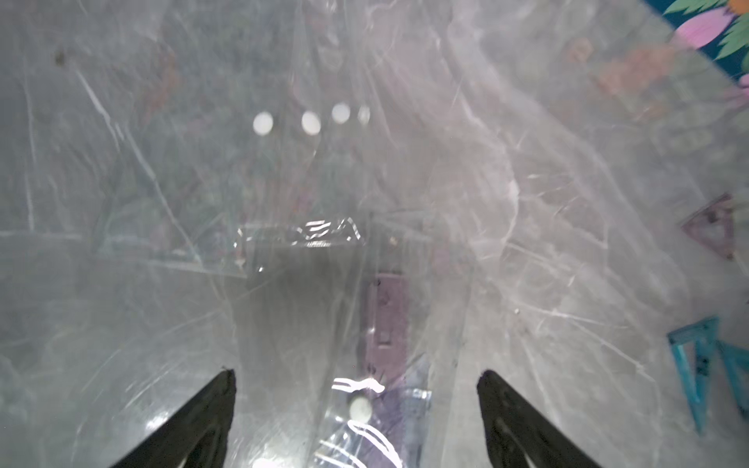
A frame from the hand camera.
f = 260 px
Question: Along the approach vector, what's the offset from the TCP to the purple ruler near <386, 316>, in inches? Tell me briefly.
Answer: Something like 3 inches.

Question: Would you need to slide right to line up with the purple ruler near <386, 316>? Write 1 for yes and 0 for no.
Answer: 1

